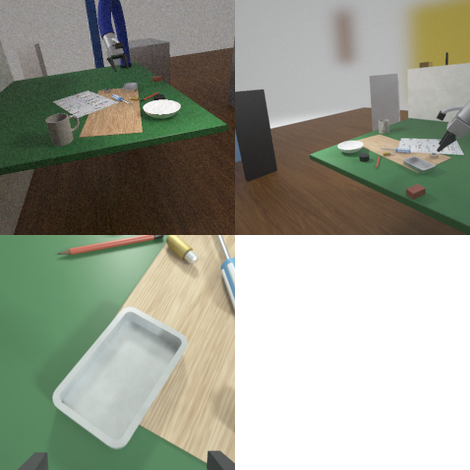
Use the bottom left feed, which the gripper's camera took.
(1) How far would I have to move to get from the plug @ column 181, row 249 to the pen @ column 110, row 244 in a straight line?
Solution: 86 mm
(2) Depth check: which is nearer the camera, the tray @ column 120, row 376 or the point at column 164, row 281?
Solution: the tray @ column 120, row 376
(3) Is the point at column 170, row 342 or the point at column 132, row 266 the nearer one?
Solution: the point at column 170, row 342
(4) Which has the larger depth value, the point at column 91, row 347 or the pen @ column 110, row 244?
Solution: the pen @ column 110, row 244
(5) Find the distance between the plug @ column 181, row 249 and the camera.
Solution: 269 mm
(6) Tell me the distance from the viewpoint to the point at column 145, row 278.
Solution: 268 mm
